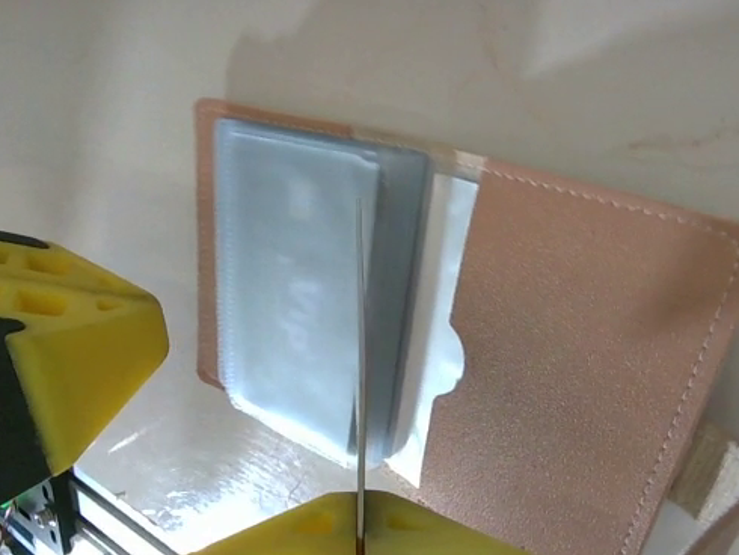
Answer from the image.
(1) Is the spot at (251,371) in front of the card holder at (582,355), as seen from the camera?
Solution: no
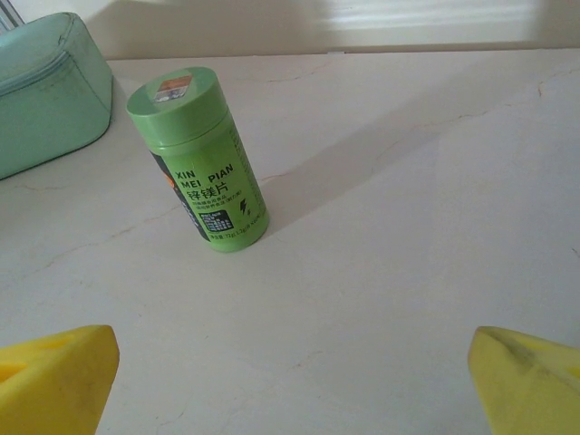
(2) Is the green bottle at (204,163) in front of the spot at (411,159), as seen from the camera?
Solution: yes
